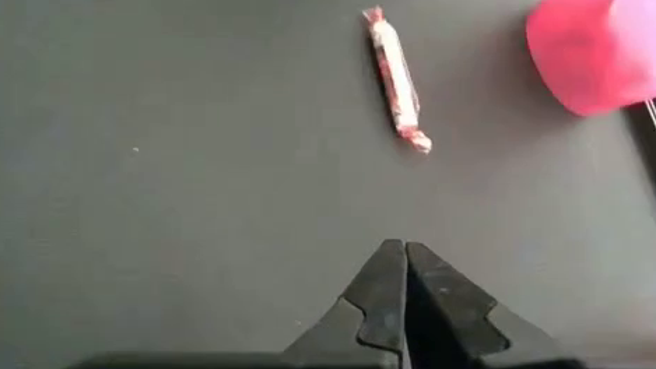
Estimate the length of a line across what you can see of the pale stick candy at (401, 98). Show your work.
Physical span ≈ 8.9 cm
Edges: (373, 7), (418, 150)
Span in pixels = √((418 - 373)² + (150 - 7)²) = 150 px
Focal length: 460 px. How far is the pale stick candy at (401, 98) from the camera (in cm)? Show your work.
Distance = focal length · physical span / span in pixels = 460 · 8.9 / 150 = 27.3 cm
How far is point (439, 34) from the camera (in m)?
0.309
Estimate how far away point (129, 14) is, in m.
0.183
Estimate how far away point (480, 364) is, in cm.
5.6
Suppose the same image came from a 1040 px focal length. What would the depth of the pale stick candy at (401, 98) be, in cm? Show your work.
Distance = focal length · physical span / span in pixels = 1040 · 8.9 / 150 = 61.7 cm
